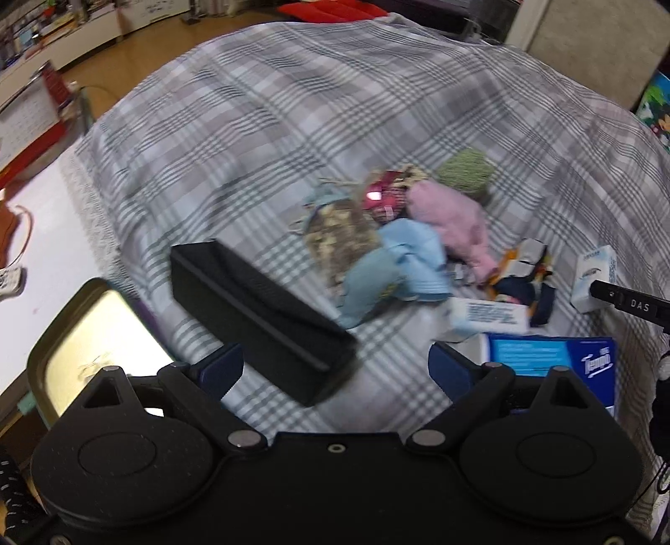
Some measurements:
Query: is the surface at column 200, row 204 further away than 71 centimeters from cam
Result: No.
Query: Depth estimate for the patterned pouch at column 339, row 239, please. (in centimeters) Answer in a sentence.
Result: The z-distance from the camera to the patterned pouch at column 339, row 239 is 25 centimeters.
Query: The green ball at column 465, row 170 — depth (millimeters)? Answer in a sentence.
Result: Measured from the camera, the green ball at column 465, row 170 is 295 millimeters away.
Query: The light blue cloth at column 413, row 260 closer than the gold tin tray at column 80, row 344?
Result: Yes.
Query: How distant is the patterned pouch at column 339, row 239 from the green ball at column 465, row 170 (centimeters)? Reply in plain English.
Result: Straight-line distance, the green ball at column 465, row 170 to the patterned pouch at column 339, row 239: 16 centimeters.
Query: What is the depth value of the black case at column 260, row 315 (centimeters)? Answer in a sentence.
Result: The camera is separated from the black case at column 260, row 315 by 22 centimeters.
